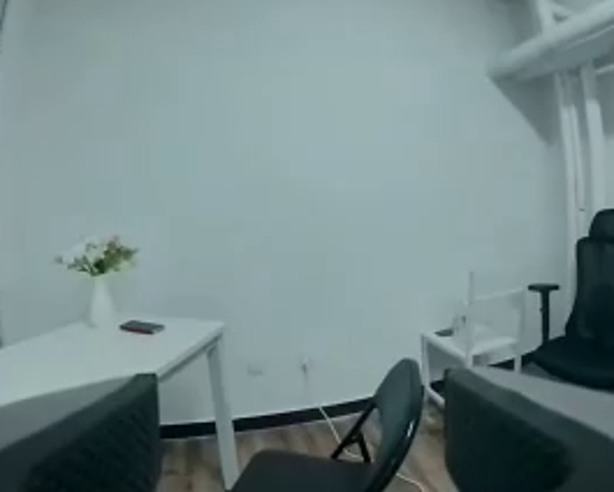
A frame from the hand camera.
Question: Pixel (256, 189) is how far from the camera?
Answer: 5.7 ft from the camera.

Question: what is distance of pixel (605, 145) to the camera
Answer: 5.7 ft or so.

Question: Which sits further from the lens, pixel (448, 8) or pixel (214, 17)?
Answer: Pixel (448, 8) is further away.

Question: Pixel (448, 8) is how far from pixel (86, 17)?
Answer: About 7.4 ft, straight-line.

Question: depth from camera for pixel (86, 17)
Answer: I'd say 4.8 ft.

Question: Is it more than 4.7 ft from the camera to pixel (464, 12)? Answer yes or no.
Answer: yes

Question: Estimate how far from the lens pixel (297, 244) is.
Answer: Roughly 5.9 ft.

